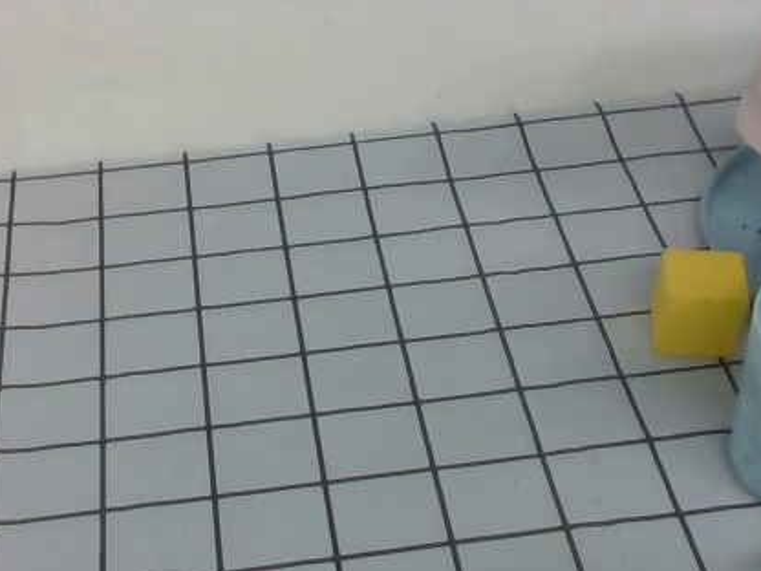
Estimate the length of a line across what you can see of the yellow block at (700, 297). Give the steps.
True size ≈ 5.2 cm
Edge pixels: (700, 251), (700, 355)
Apparent size = 355 − 251 = 104 px
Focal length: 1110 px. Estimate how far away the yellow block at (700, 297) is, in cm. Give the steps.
Distance from the camera = focal length × true size ÷ apparent size = 1110 × 5.2 ÷ 104 = 55.5 cm
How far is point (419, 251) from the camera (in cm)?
62.8
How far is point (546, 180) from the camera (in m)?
0.669
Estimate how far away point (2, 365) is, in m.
0.575
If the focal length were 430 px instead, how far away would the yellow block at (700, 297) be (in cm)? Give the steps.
Distance from the camera = focal length × true size ÷ apparent size = 430 × 5.2 ÷ 104 = 21.5 cm
